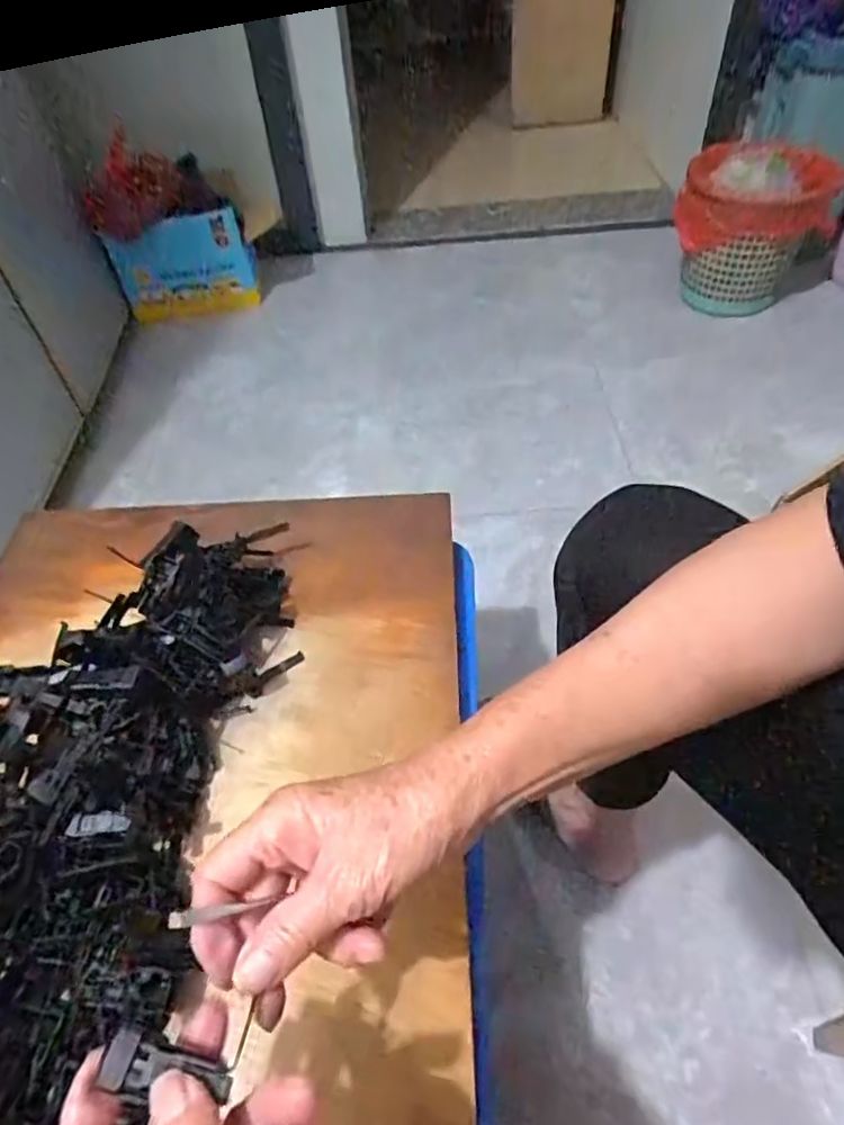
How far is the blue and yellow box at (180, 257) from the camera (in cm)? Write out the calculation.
Edges: (118, 282), (255, 254)
Physical size ≈ 28.8 cm
Size in the image = √((255 − 118)² + (282 − 254)²) = 140 px
Focal length ≈ 670 px
Depth = focal length × physical size / size in the image = 670 × 28.8 / 140 = 137.8 cm
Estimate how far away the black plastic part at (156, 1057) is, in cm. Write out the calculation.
Edges: (101, 1053), (227, 1101)
Physical size ≈ 4.8 cm
Size in the image = √((227 − 101)² + (1101 − 1053)²) = 135 px
Depth = focal length × physical size / size in the image = 670 × 4.8 / 135 = 23.8 cm
